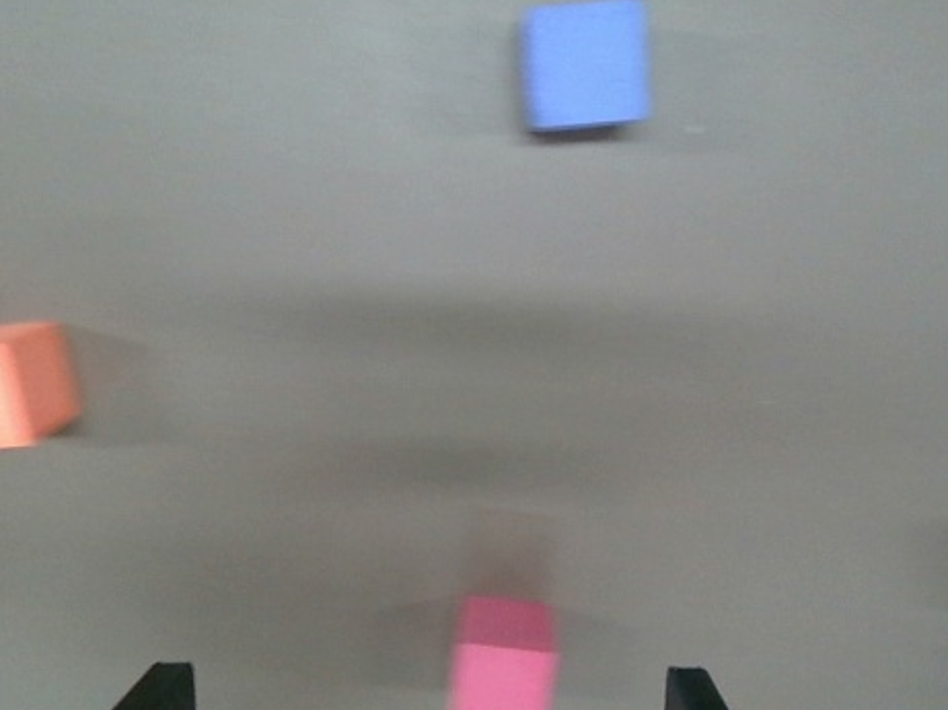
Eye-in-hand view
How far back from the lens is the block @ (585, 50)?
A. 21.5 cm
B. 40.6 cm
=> B
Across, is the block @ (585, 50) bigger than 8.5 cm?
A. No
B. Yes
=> A
